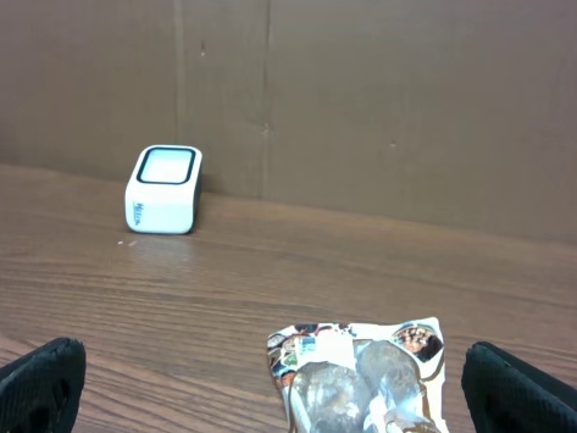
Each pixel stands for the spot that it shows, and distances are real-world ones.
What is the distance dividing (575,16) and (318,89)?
0.313 m

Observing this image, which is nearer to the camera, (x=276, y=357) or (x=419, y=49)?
(x=276, y=357)

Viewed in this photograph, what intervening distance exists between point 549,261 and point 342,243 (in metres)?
0.270

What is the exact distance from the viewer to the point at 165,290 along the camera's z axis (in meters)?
0.413

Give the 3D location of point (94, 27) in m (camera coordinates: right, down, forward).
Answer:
(-0.305, -0.297, 0.607)

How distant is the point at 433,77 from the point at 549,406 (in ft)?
1.739

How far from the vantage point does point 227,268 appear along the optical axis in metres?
0.460

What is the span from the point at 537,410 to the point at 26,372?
9.4 centimetres

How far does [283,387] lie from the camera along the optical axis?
29.4 cm

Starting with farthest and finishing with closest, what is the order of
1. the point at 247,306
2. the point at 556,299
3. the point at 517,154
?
the point at 517,154
the point at 556,299
the point at 247,306

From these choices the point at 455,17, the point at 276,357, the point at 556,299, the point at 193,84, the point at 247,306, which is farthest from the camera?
the point at 193,84

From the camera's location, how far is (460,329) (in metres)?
0.389

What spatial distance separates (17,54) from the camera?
0.657m

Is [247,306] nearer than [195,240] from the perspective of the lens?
Yes

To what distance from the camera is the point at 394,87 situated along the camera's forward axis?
1.783 ft

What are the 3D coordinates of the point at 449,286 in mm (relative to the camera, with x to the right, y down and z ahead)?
(183, 79, 455)

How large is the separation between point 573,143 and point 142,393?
1.903ft

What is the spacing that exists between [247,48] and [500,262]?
0.451 m

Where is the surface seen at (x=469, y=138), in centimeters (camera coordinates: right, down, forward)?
(24.7, -10.7, 54.8)

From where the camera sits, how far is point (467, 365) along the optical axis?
0.314 ft

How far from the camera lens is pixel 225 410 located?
0.289 meters

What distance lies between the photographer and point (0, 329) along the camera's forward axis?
34.5 centimetres

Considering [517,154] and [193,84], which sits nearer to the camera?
[517,154]
